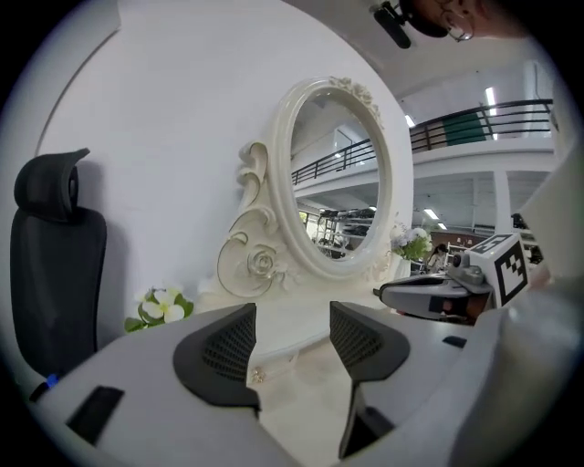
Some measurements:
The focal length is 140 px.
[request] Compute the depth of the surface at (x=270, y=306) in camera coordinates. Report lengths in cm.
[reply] 28.9 cm
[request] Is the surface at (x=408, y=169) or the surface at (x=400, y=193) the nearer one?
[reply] The surface at (x=400, y=193)
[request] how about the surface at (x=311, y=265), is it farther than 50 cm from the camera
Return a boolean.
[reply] False
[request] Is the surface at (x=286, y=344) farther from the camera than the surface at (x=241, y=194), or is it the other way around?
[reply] The surface at (x=241, y=194)
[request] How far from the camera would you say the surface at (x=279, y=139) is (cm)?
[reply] 24.9 cm
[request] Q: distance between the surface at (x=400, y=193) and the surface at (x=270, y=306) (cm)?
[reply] 72.6 cm
